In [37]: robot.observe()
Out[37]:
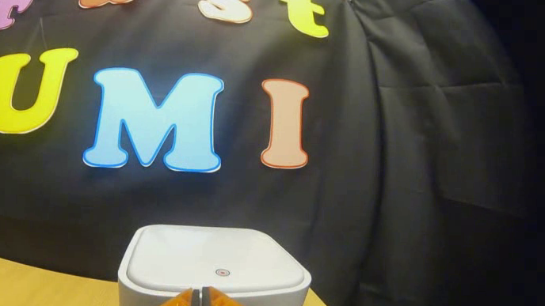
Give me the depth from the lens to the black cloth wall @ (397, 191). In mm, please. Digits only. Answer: 773
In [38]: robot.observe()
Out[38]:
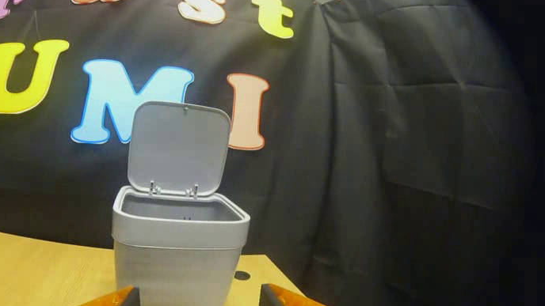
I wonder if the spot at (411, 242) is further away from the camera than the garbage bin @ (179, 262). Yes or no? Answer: Yes.
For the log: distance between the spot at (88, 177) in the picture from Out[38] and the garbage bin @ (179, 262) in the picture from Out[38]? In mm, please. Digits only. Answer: 512
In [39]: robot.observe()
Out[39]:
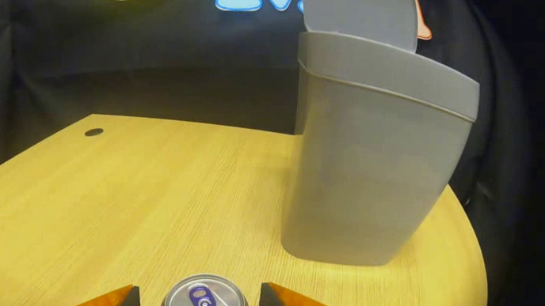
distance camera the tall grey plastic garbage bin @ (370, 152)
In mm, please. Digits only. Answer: 229
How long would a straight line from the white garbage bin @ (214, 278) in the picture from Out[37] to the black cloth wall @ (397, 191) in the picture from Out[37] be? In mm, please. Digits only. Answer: 745
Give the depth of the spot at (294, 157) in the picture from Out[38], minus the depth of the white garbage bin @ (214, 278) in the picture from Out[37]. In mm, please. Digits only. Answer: 741
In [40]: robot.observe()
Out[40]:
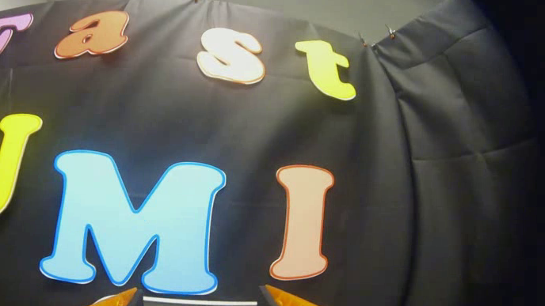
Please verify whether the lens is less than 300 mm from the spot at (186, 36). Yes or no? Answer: No.
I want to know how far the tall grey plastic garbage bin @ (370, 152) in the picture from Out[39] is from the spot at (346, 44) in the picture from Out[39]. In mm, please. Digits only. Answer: 111
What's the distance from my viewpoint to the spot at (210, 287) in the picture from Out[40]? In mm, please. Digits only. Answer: 413
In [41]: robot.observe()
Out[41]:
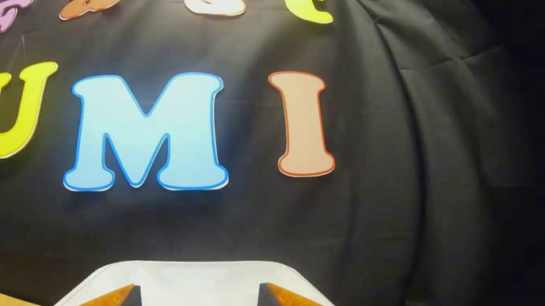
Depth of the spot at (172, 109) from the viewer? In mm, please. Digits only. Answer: 518
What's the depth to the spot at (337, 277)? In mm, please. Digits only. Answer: 570
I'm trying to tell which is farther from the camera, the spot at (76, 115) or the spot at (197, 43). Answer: spot at (197, 43)
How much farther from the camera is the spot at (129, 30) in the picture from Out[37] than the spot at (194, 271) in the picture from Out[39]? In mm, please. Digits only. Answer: 331
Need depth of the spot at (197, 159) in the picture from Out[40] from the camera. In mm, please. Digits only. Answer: 505
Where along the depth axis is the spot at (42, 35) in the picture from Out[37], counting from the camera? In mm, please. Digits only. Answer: 453
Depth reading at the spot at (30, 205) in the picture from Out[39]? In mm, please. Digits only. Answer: 274
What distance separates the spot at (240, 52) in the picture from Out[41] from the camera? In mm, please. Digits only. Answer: 615
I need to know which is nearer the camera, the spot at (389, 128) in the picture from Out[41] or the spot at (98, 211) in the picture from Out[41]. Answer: spot at (98, 211) in the picture from Out[41]
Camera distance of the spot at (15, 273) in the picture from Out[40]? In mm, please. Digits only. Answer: 248
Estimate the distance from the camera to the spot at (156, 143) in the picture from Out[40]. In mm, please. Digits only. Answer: 485
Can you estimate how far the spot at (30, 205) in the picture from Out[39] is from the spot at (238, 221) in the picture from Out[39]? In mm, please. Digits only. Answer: 367
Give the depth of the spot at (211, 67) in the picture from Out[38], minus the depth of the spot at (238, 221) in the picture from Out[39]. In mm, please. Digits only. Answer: 452
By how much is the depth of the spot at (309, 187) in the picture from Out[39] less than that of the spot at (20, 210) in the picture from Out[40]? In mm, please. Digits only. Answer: 41
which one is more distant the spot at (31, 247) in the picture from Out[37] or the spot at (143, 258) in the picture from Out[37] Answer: spot at (31, 247) in the picture from Out[37]
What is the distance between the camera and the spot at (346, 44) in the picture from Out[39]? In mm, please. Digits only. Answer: 185
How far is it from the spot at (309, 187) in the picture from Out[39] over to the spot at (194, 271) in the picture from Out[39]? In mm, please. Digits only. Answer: 174
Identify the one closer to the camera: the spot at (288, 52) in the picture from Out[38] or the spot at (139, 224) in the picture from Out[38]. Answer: spot at (139, 224) in the picture from Out[38]
